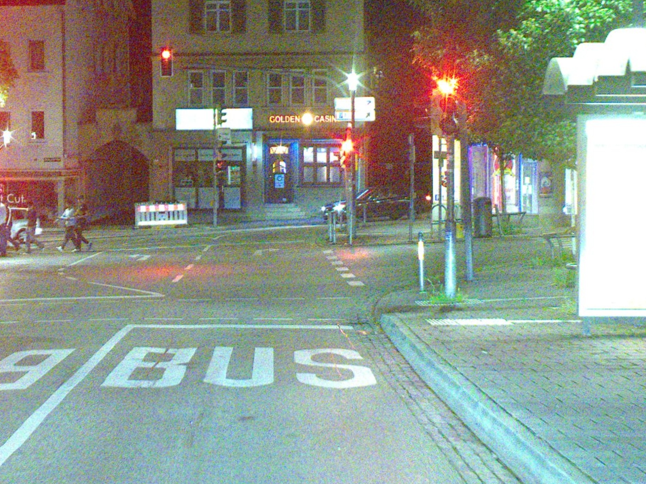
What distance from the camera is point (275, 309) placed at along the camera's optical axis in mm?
24889

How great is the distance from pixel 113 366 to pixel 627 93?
16.9 ft

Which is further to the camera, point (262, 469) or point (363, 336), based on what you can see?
point (363, 336)

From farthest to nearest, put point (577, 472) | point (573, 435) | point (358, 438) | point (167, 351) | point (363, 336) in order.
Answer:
point (363, 336) → point (167, 351) → point (358, 438) → point (573, 435) → point (577, 472)

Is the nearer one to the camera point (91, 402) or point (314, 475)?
point (314, 475)

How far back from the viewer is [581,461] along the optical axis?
9670 millimetres

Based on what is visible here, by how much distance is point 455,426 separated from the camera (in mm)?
12652

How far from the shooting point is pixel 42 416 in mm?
12819

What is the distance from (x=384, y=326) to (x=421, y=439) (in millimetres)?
10442

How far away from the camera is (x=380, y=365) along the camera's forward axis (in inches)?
677

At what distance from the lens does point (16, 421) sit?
493 inches

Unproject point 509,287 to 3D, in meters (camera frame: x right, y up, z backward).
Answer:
(2.84, -0.70, -27.97)

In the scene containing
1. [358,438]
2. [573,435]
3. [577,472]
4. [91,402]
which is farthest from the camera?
[91,402]

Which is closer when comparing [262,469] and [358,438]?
[262,469]

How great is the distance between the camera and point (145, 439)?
11684mm

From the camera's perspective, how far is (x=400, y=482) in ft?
33.1

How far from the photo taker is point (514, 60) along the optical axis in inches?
860

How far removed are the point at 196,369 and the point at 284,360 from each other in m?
1.19

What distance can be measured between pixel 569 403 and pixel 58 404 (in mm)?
3846

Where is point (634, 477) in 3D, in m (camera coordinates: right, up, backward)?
(1.55, -1.16, -9.15)

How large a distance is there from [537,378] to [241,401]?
2.31 metres

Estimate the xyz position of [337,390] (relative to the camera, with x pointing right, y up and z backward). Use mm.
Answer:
(116, -1197, -14857)

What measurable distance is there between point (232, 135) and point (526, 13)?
5632 cm
